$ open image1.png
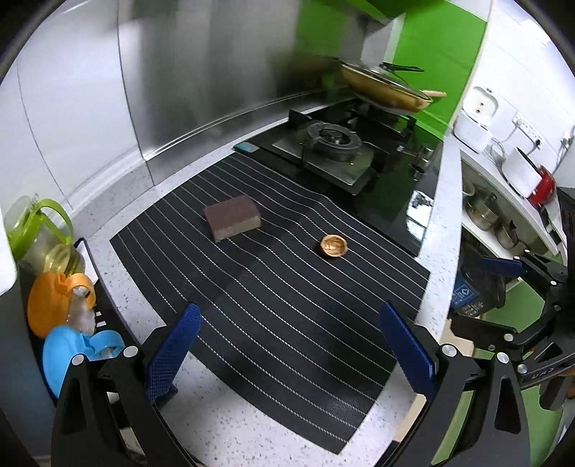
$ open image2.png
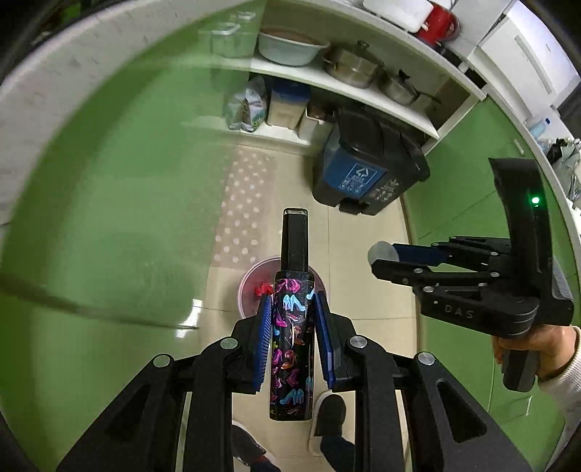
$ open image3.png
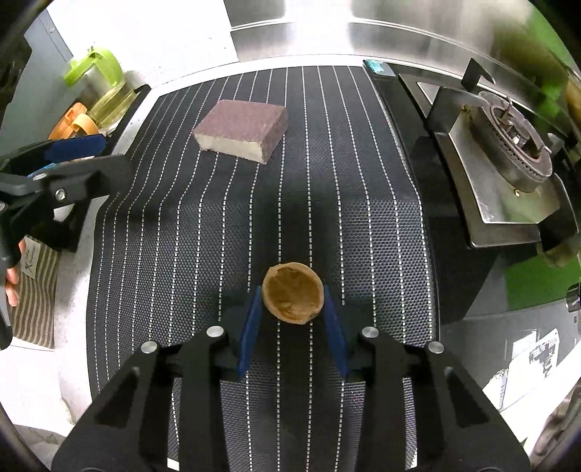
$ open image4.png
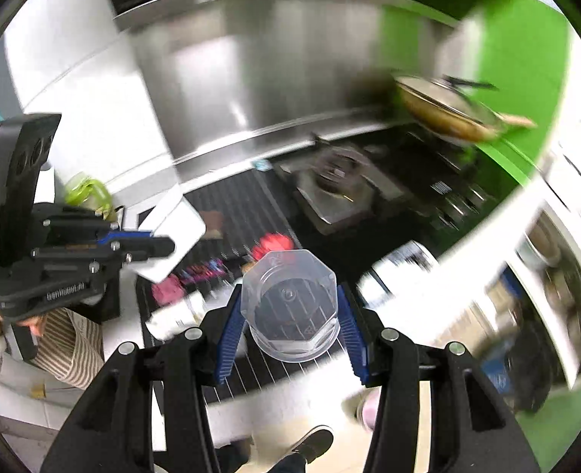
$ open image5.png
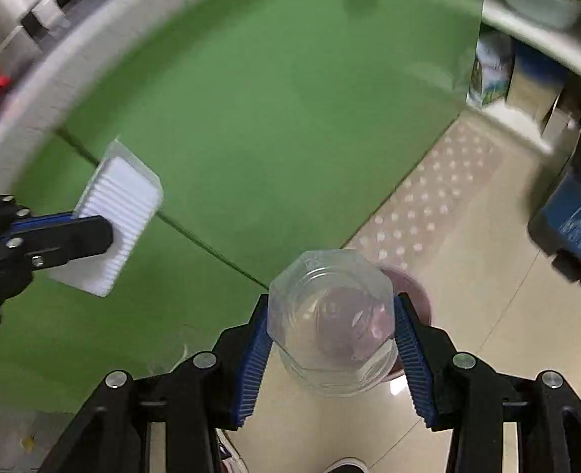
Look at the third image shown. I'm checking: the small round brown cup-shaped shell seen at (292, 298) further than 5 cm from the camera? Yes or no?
Yes.
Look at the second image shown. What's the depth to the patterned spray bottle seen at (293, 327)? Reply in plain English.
10.9 cm.
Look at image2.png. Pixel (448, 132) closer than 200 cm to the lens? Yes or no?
Yes.
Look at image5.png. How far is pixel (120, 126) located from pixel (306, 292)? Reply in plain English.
Looks like 21.7 cm.
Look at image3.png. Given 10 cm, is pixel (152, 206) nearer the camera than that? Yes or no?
No.
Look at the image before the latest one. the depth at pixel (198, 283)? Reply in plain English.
Approximately 35.4 cm.
